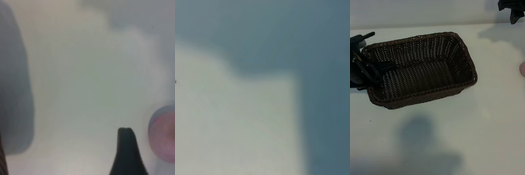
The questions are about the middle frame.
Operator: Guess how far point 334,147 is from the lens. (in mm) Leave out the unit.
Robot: 183
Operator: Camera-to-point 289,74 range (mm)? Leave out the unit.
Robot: 175
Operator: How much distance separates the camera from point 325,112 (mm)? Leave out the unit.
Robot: 180
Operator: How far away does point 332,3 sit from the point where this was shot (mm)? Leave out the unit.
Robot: 173
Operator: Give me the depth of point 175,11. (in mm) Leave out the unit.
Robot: 166
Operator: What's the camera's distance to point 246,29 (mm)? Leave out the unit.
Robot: 170
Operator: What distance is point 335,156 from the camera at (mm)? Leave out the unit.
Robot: 183
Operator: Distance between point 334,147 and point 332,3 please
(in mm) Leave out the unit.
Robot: 62
